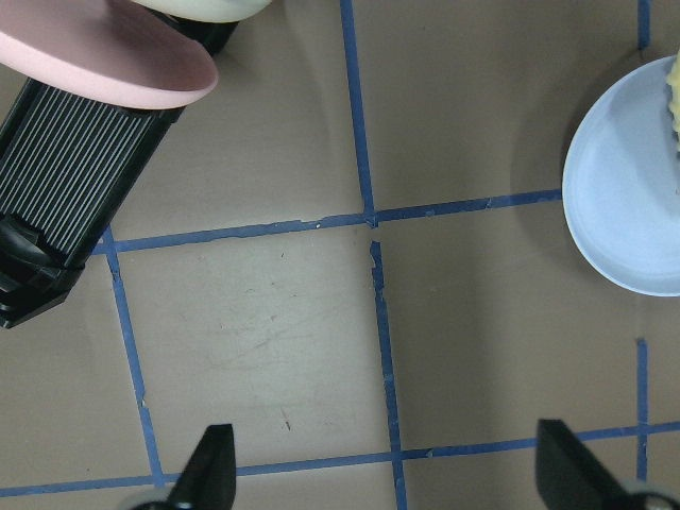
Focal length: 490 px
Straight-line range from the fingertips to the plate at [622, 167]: 38.0cm.
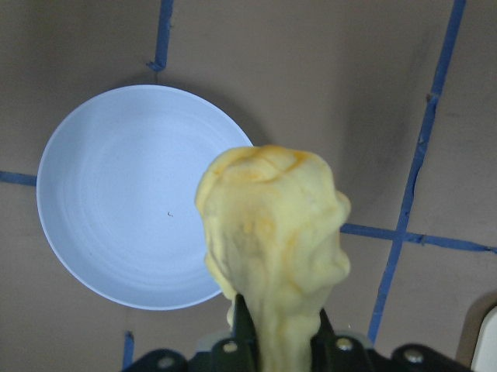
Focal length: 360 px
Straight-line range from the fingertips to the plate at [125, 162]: 22.1cm.
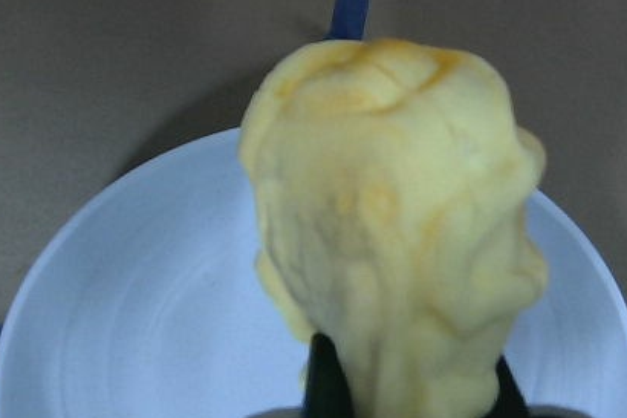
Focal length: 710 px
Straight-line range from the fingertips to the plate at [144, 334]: 11.0cm.
